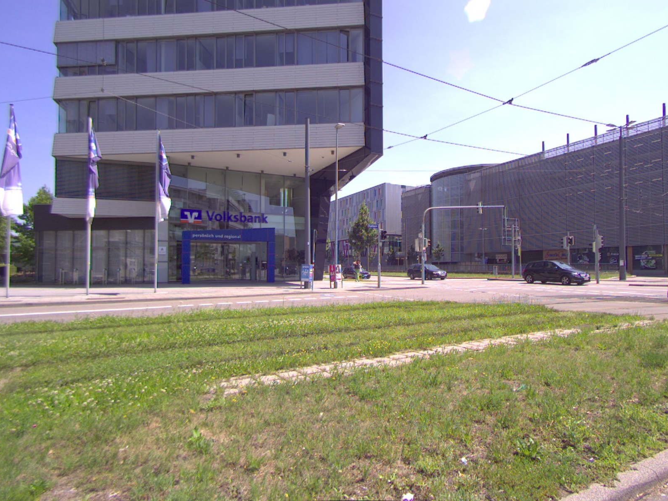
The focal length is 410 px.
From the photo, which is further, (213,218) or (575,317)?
(213,218)

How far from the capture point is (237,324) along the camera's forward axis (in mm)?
8850

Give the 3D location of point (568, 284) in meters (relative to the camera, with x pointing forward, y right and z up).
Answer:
(23.41, 13.80, -1.90)

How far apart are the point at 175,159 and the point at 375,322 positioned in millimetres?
25062

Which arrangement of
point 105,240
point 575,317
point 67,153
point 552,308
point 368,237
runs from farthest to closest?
point 368,237 → point 105,240 → point 67,153 → point 552,308 → point 575,317

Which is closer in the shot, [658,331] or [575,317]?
[658,331]

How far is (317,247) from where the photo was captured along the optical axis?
32.6 meters

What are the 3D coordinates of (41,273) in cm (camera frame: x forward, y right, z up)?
(3179, -2161, -163)

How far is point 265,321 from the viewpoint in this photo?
9.17 metres

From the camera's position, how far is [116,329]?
887 cm

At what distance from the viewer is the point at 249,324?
840 centimetres

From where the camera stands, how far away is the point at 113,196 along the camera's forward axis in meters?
29.5

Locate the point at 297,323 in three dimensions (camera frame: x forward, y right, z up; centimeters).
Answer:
(883, -78, -150)

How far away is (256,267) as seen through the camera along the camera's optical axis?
1254 inches

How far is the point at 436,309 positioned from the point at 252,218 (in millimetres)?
24120

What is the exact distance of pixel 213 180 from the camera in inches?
1257

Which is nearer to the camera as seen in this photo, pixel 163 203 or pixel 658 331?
pixel 658 331

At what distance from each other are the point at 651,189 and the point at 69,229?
75.6 m

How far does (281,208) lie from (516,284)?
1874 cm

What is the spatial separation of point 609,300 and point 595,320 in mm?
5720

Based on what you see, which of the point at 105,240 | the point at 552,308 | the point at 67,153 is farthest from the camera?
the point at 105,240

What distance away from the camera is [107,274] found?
31.0 metres

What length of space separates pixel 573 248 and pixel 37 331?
8162 centimetres
